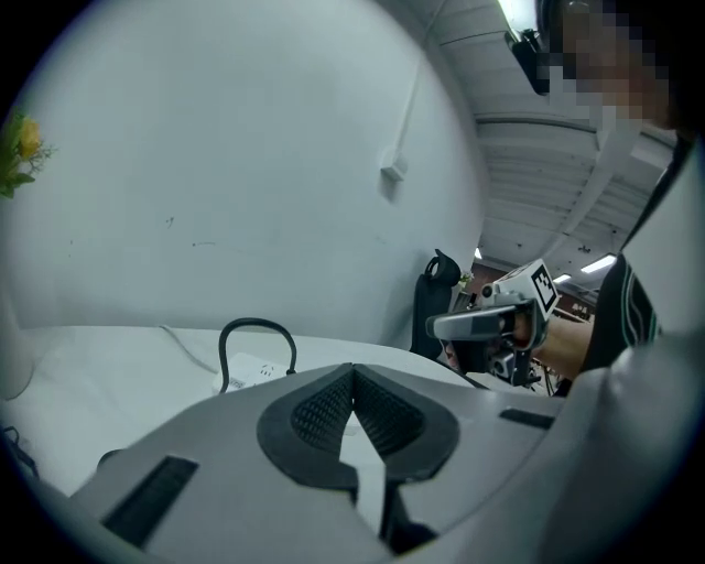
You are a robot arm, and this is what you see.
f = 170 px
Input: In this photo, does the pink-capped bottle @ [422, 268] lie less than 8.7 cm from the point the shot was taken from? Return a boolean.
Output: I don't see a pink-capped bottle.
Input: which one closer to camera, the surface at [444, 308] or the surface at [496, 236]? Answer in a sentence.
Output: Comparing the surface at [444, 308] and the surface at [496, 236], the smaller distance from the camera belongs to the surface at [444, 308].
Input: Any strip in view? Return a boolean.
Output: True
